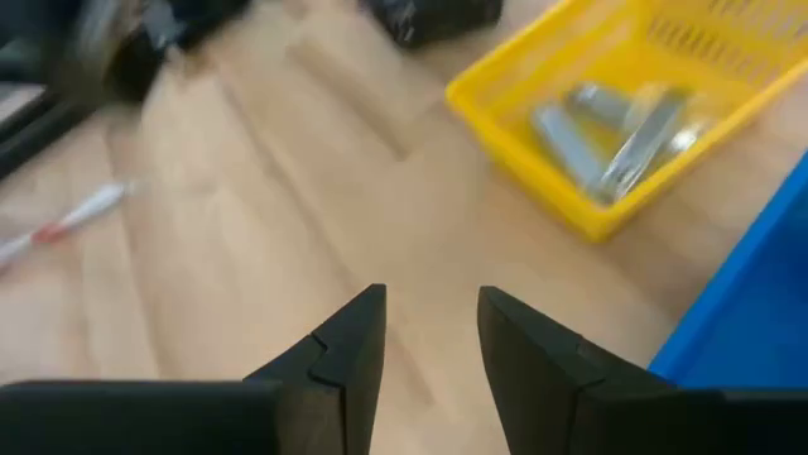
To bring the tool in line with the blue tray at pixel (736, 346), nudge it right.
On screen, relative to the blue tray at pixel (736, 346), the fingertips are higher.
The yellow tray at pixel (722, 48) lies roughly 9.3 inches from the fingertips.
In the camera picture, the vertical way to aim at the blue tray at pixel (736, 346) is down.
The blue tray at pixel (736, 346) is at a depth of 6.8 inches.
